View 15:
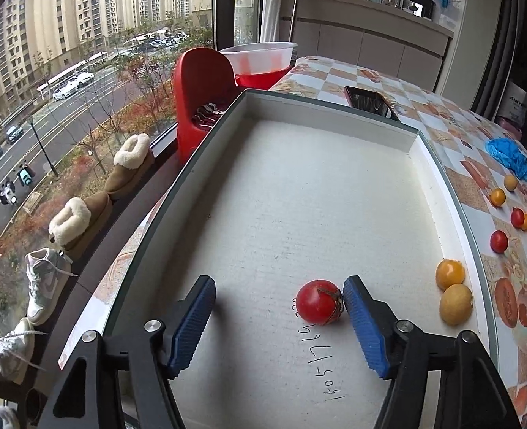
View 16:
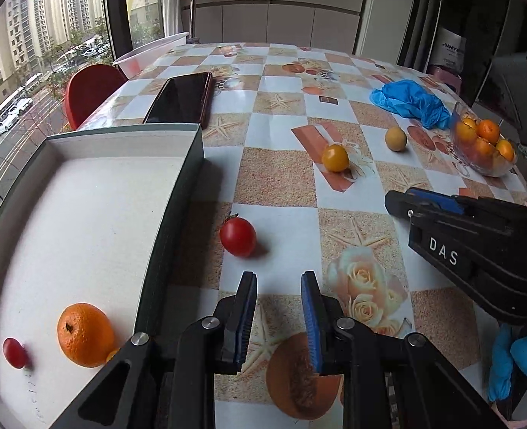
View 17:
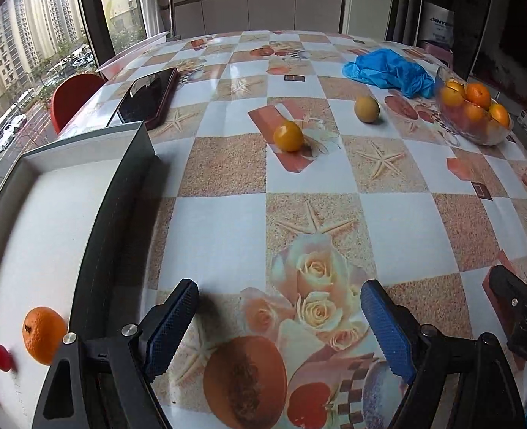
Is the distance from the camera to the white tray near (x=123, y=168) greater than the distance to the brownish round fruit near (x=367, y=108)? No.
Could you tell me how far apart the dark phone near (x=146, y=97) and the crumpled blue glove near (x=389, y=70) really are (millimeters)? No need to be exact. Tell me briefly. Best guess: 310 mm.
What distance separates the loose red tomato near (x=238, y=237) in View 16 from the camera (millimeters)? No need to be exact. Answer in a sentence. I'd say 133 mm.
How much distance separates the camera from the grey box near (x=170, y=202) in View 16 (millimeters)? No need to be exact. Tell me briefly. Roughly 133 mm.
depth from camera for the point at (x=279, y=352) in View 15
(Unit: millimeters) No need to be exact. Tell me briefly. Maybe 106 mm.
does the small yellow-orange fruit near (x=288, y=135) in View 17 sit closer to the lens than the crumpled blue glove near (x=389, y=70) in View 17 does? Yes.
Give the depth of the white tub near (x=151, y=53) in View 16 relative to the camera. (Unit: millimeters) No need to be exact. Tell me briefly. 735 mm or so.
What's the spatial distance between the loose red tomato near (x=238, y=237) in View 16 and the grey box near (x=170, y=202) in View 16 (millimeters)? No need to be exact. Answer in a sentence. It comes to 46 mm.
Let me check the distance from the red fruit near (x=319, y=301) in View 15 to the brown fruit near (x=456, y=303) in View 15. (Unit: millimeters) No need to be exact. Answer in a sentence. It's about 90 mm.
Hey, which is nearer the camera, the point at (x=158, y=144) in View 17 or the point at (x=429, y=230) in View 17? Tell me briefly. the point at (x=429, y=230) in View 17
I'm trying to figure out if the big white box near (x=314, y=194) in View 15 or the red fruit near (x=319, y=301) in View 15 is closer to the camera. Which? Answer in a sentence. The nearer one is the red fruit.
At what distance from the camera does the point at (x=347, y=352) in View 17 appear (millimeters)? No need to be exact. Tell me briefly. 98 mm, roughly.
